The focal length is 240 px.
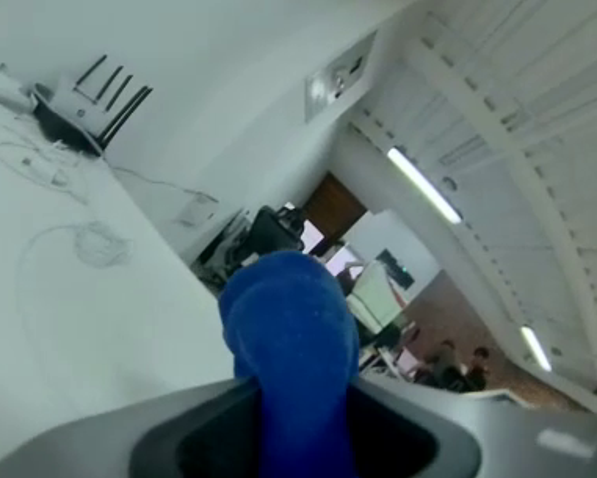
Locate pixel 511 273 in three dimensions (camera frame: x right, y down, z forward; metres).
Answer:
(3.095, 0.436, 2.747)

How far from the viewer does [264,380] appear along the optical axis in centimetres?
8.8

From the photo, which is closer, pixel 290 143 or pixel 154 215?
pixel 154 215

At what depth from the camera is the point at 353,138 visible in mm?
3504

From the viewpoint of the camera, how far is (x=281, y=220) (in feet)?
6.385

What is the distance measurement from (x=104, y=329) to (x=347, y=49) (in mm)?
1494

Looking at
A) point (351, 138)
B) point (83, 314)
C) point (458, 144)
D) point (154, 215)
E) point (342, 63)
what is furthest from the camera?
point (351, 138)

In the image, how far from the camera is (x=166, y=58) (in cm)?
66.5

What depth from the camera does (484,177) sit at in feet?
7.052

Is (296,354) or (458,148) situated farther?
(458,148)

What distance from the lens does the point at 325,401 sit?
0.083 m

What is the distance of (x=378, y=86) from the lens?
8.053 ft

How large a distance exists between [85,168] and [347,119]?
322.0cm

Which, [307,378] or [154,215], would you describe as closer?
[307,378]

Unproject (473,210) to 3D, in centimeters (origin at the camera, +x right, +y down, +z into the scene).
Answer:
(227.3, -40.2, 269.1)

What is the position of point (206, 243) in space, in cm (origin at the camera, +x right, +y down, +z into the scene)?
(-74.9, 3.1, 184.0)

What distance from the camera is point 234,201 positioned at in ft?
5.436

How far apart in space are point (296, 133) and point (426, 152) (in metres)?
2.004

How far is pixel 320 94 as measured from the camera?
4.382 feet

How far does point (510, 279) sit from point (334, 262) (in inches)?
112.53

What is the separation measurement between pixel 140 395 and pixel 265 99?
3.865 ft

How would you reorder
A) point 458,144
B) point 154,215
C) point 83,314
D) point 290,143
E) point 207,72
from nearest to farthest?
point 83,314 → point 207,72 → point 154,215 → point 290,143 → point 458,144

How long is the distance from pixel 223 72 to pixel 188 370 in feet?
3.769
